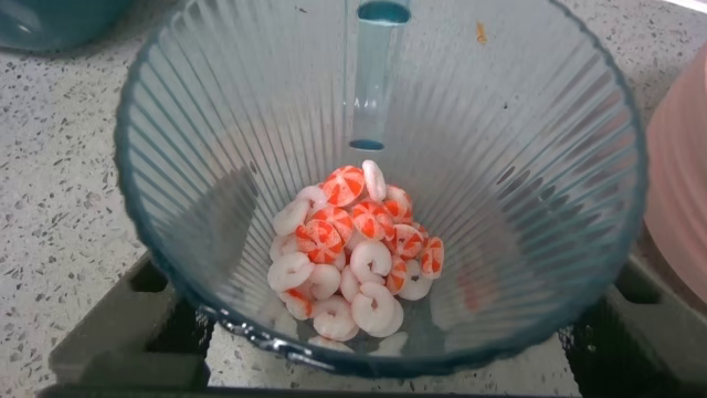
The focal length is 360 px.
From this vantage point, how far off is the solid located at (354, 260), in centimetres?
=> 12.1
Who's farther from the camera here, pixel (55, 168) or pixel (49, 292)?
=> pixel (55, 168)
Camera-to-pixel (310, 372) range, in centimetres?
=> 13.8
